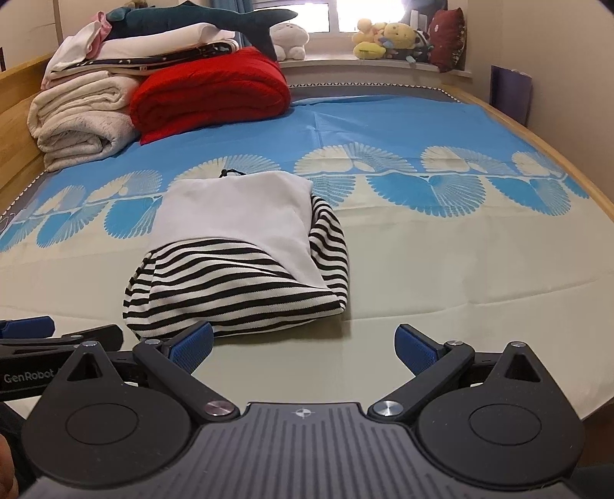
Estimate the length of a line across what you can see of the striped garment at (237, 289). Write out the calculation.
True size ≈ 10.8 cm
Opposite edges: (221, 238), (252, 332)
Size in pixels = √((252 − 221)² + (332 − 238)²) = 99 px
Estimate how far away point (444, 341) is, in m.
0.28
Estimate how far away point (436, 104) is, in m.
0.94
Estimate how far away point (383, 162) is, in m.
0.59
